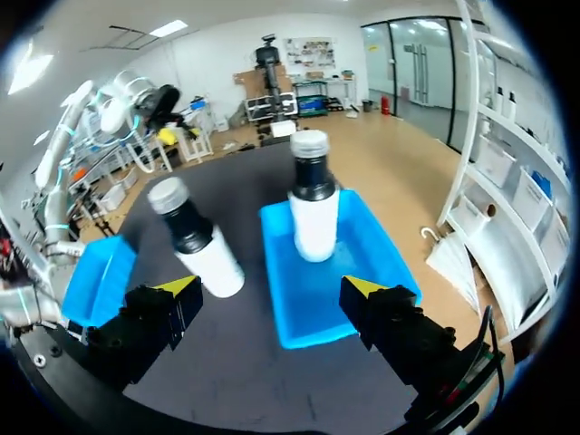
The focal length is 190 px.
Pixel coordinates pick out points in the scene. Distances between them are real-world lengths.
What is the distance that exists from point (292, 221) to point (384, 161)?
6.915 feet

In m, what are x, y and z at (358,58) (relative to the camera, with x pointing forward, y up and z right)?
(3.309, 3.825, 1.967)

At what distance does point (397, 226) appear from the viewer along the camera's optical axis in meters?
1.270

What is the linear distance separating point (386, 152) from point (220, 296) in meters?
2.513

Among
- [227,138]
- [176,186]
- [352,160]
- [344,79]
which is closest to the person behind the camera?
[176,186]

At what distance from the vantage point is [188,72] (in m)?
2.982

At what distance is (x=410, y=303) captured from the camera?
60 millimetres

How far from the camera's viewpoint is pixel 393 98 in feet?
10.099

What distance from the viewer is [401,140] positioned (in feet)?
7.628

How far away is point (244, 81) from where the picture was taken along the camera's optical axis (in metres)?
3.283

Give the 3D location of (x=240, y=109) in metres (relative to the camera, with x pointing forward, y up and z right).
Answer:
(3.727, 2.263, -0.849)

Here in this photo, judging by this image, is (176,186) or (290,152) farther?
(290,152)

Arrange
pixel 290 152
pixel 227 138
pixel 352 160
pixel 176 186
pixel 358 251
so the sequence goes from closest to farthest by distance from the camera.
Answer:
1. pixel 176 186
2. pixel 358 251
3. pixel 290 152
4. pixel 352 160
5. pixel 227 138

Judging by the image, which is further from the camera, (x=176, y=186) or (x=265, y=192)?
(x=265, y=192)

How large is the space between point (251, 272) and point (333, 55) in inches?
197.38

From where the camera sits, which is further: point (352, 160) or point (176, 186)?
point (352, 160)

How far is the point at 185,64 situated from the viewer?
284.8cm

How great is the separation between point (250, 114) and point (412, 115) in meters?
3.259

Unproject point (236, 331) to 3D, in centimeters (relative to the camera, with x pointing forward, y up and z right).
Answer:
(23.7, -17.4, -6.2)

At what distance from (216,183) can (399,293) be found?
0.557 meters

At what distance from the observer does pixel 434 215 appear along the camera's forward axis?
1.233 metres

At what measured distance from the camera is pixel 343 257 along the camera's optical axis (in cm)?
30.1

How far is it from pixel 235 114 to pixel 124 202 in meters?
2.872
